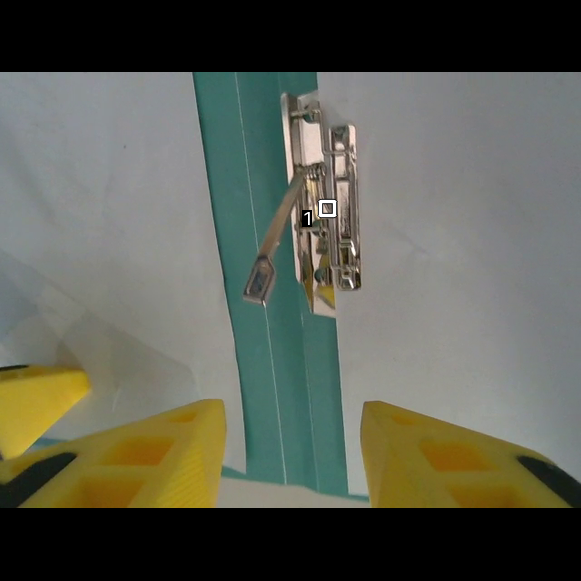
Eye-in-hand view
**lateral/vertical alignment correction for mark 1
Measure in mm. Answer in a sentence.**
The sideways and vertical offset from the gripper's axis to mark 1 is 15 millimeters right and 33 millimeters up.

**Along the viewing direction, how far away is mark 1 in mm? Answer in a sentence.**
The depth of mark 1 is 160 millimeters.

